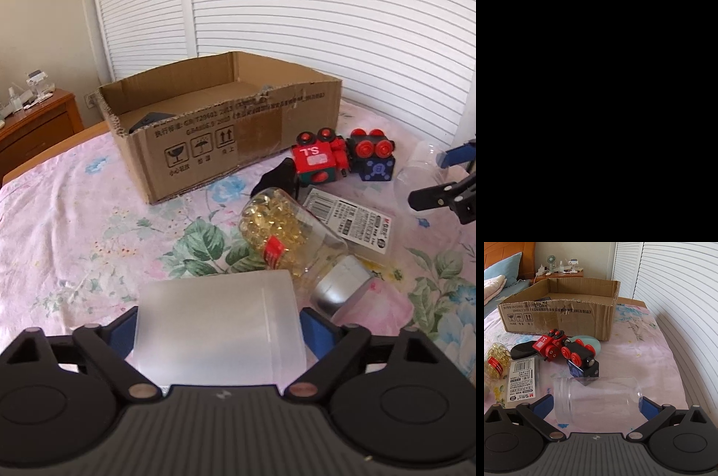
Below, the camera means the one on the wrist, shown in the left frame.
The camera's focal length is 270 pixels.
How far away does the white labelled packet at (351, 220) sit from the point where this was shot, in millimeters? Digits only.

209

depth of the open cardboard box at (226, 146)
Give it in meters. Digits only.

0.242

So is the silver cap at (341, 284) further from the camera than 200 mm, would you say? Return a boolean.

false

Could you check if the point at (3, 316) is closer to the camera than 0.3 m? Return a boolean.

true

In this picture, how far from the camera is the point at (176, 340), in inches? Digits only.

4.7

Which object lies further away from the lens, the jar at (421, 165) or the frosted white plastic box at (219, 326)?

jar

